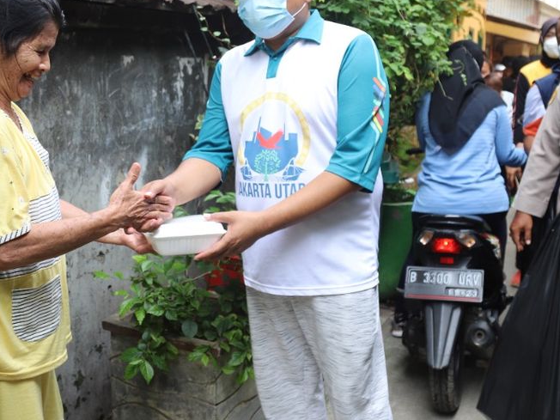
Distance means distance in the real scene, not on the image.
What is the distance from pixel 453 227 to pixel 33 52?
2808mm

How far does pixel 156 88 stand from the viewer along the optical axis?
413 cm

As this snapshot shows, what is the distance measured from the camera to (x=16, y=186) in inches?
79.1

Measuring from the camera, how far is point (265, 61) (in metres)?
2.53

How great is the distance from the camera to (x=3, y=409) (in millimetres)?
2149

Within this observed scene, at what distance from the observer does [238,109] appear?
8.38 ft

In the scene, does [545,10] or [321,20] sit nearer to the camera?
[321,20]

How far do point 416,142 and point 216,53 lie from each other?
2.75m

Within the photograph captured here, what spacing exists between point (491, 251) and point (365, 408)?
1920 millimetres

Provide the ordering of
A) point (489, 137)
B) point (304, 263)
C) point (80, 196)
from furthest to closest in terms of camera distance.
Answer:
1. point (489, 137)
2. point (80, 196)
3. point (304, 263)

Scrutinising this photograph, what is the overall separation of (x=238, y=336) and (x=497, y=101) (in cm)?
230

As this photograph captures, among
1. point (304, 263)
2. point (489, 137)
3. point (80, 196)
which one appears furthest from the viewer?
point (489, 137)

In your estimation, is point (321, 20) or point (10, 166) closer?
point (10, 166)

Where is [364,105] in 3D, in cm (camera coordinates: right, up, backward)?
(29, 36, -234)

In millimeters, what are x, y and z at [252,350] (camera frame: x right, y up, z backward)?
(-118, -589, -2985)

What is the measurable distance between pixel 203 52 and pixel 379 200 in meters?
2.28

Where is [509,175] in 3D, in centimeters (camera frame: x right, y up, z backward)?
(172, 26, -517)

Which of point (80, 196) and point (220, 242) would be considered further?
point (80, 196)

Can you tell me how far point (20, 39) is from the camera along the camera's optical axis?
2073 mm

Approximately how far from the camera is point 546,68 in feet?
20.0

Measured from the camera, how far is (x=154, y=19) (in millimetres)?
3978

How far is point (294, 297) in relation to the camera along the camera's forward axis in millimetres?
2533

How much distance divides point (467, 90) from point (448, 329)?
151cm
